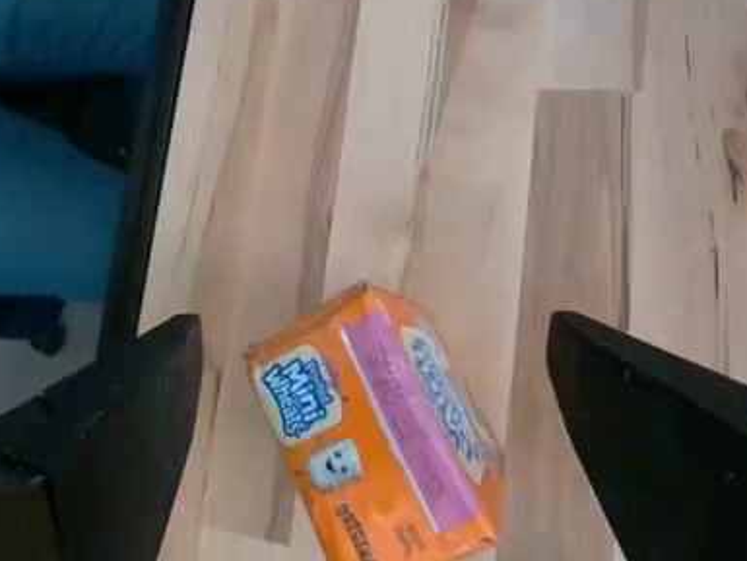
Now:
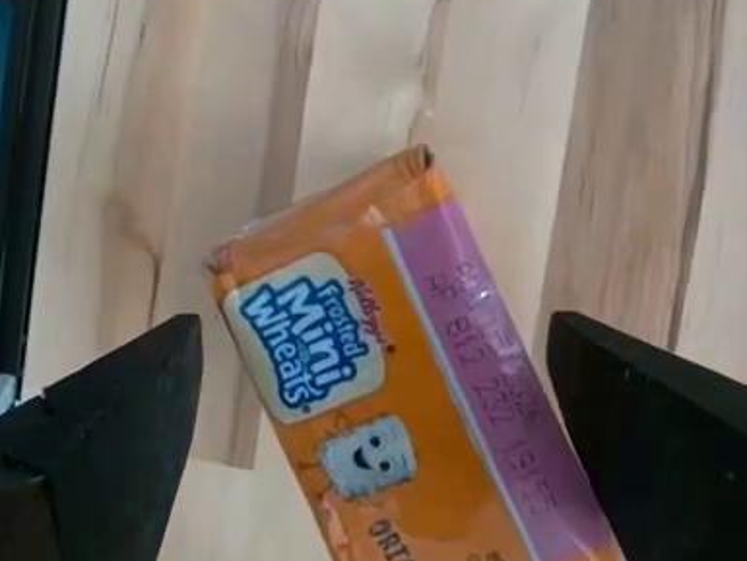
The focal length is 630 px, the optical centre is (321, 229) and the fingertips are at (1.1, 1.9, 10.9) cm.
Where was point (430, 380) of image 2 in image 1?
[368, 415]
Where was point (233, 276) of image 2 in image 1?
[258, 359]
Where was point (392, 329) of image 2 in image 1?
[346, 386]
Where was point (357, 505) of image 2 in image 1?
[329, 495]
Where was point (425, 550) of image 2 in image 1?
[369, 523]
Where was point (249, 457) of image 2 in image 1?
[286, 532]
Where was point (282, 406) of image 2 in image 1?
[285, 436]
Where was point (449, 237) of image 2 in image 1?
[374, 332]
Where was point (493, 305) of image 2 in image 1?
[405, 370]
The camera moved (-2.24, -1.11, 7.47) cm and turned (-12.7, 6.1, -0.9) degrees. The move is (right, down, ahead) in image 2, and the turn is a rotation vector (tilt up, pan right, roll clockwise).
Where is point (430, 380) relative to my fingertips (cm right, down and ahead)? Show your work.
Same point in image 1: (368, 415)
Lens distortion: small
Without the rotation = (368, 415) rotated by (12.7, -6.1, 0.9) degrees = (298, 270)
Shift in x = 298 - 430 = -132 px
Pixels from centre = 298 - 321 = -23 px
Depth = (focal length × move right - pixels from centre × move ahead) / shift = (630 × (-2.24) - (-23) × 7.47) / (-132) = (-1411.2 - (-171.81)) / (-132) = -1239.39 / (-132) = 9.4 cm
Right of the camera = (x - centre x) × depth / focal length = (430 - 321) × 9.4 / 630 = 1.6 cm
Down from the camera = (y - centre y) × depth / focal length = (380 - 229) × 9.4 / 630 = 2.3 cm
Offset = (right, down, depth) - fingertips = (1.6, 2.3, 9.4) - (1.1, 1.9, 10.9) = (0.5, 0.4, -1.5) cm
Is that point where the fingertips would close? yes
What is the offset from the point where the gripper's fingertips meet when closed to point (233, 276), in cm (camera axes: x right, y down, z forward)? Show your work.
Same point in image 1: (258, 359)
Lens distortion: small
Without the rotation = (258, 359) rotated by (12.7, -6.1, 0.9) degrees = (190, 217)
Shift in y = 217 - 276 = -59 px
Pixels from centre = 217 - 229 = -12 px
Depth = (focal length × move down - pixels from centre × move ahead) / shift = (630 × (-1.11) - (-12) × 7.47) / (-59) = (-699.3 - (-89.64)) / (-59) = -609.66 / (-59) = 10.3 cm
Right of the camera = (x - centre x) × depth / focal length = (233 - 321) × 10.3 / 630 = -1.4 cm
Down from the camera = (y - centre y) × depth / focal length = (276 - 229) × 10.3 / 630 = 0.8 cm
Offset = (right, down, depth) - fingertips = (-1.4, 0.8, 10.3) - (1.1, 1.9, 10.9) = (-2.5, -1.1, -0.6) cm
Is that point where the fingertips would close? maybe
